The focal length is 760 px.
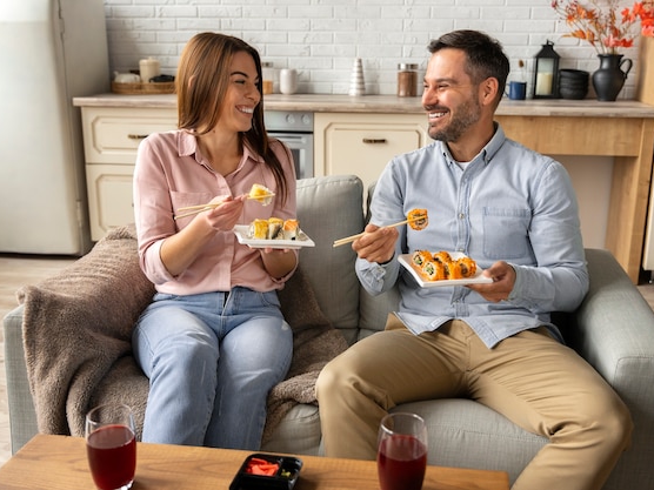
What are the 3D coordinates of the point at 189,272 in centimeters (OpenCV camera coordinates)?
(-34, 7, 190)

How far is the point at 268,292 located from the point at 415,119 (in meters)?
1.88

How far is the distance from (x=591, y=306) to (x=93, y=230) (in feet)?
9.58

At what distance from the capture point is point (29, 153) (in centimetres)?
391

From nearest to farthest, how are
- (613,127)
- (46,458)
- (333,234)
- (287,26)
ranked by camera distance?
1. (46,458)
2. (333,234)
3. (613,127)
4. (287,26)

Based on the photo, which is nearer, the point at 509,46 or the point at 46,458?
the point at 46,458

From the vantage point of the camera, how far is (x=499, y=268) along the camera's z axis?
174cm

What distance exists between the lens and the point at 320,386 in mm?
1678

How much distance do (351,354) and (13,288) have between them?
8.05 ft

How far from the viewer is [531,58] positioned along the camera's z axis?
13.1 ft

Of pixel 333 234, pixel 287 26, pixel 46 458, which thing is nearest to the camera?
pixel 46 458

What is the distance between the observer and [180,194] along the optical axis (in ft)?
6.25

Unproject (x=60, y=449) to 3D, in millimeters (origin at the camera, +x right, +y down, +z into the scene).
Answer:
(-470, 361, 1342)

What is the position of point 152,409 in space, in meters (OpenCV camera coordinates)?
(-0.37, 0.35, 1.61)

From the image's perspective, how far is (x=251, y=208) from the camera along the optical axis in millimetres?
1956

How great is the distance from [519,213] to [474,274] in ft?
0.92

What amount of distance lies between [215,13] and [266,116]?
87 cm

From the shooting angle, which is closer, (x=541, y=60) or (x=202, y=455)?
(x=202, y=455)

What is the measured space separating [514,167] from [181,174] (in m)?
0.85

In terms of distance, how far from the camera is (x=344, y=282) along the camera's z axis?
7.05ft

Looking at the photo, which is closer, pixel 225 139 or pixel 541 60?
pixel 225 139

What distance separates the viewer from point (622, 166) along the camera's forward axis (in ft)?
12.5

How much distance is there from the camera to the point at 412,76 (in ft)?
13.0
